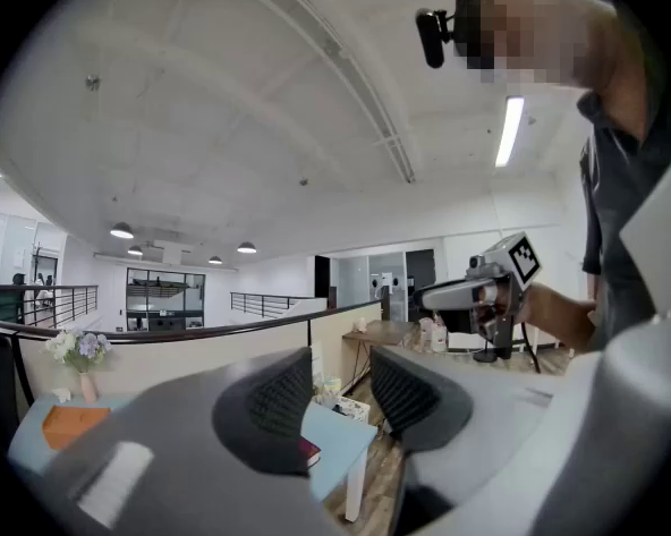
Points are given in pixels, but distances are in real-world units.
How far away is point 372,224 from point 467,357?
324.0 centimetres

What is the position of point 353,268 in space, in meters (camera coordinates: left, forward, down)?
(-0.654, 6.311, 0.000)

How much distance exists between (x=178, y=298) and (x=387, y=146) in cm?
802.1

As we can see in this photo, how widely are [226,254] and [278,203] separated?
12.349 feet

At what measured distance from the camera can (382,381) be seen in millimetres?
81

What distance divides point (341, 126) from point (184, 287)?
740.1 cm

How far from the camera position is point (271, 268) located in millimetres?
6001

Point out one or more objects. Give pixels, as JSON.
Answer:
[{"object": "table", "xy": [340, 436]}, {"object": "red book", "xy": [308, 451]}]

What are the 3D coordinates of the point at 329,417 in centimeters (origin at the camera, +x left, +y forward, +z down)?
(2.5, 55.6, 59.8)

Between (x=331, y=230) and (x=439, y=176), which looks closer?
(x=439, y=176)

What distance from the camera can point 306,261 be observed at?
5.431 meters

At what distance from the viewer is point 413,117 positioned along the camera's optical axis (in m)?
1.774

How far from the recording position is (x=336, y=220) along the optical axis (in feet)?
13.781

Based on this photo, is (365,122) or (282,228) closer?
(365,122)

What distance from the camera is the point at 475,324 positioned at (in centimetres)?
22.5

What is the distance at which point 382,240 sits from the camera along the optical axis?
141.83 inches

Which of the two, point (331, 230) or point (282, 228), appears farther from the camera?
point (282, 228)

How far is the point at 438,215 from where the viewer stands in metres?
3.046
